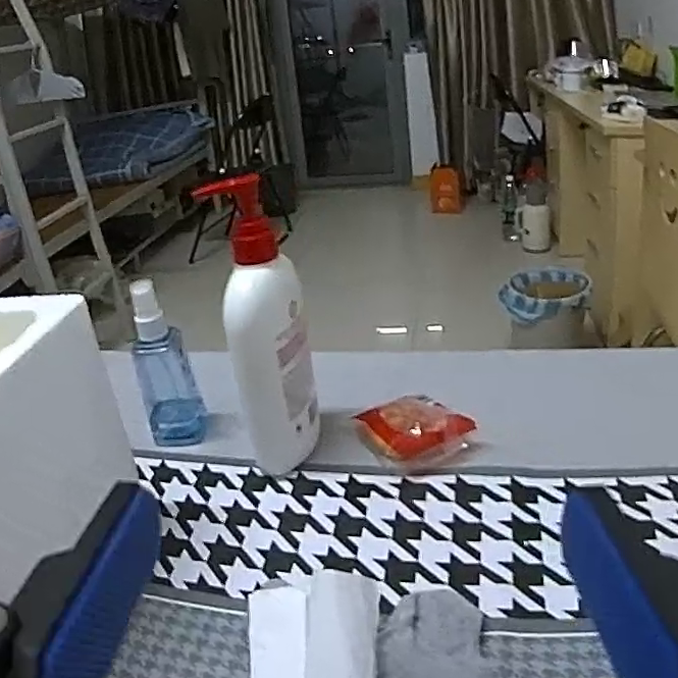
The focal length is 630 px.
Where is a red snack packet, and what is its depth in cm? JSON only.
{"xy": [414, 426], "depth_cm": 42.1}
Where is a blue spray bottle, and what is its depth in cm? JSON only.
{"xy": [167, 380], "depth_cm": 44.6}
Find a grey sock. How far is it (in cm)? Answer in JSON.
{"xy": [439, 665], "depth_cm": 25.3}
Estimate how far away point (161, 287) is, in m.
2.81
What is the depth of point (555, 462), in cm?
40.5
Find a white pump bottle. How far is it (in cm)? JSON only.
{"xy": [267, 355], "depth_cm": 38.2}
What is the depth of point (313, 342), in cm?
220.0
